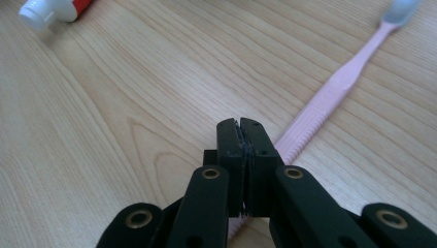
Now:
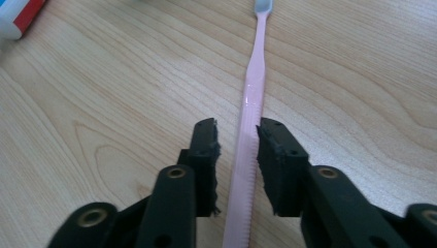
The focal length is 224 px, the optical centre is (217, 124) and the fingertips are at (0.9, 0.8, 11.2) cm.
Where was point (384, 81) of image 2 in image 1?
out of view
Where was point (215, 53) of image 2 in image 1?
[307, 59]
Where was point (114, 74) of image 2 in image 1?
[181, 71]
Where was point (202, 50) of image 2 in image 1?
[290, 54]
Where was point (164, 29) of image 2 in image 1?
[241, 26]
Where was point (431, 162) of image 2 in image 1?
out of view
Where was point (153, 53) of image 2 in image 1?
[228, 51]
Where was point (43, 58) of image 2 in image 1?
[98, 44]
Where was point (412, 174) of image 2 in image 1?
out of view
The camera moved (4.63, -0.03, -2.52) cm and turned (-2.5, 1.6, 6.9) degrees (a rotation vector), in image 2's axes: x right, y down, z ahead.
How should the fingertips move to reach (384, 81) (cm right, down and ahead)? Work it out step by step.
In image 1: out of view, so can't triangulate
Estimated depth ~ 13.1 cm
Right of the camera ~ 9.9 cm
Down from the camera ~ -2.6 cm
Offset = (right, down, depth) - fingertips = (9.9, -2.6, 13.1) - (0.9, 0.8, 11.2) = (9.0, -3.4, 1.9) cm
Between the fingers? no
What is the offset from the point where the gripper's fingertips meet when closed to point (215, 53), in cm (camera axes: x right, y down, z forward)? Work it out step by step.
In image 1: (307, 59)
Lens distortion: small
Corrected for the turn = (307, 59) rotated by (2.5, -1.6, -6.9) degrees = (292, 39)
Shift in x = 292 - 215 = 77 px
Pixels from centre = 292 - 217 = 75 px
Depth = (focal length * move right - pixels from centre * move ahead) / shift = (224 * 4.63 - 75 * (-2.52)) / 77 = (1037.12 - (-189)) / 77 = 1226.12 / 77 = 15.9 cm
Right of the camera = (x - centre x) * depth / focal length = (215 - 217) * 15.9 / 224 = -0.1 cm
Down from the camera = (y - centre y) * depth / focal length = (53 - 124) * 15.9 / 224 = -5.0 cm
Offset = (right, down, depth) - fingertips = (-0.1, -5.0, 15.9) - (0.9, 0.8, 11.2) = (-1.0, -5.8, 4.7) cm
Between the fingers? no
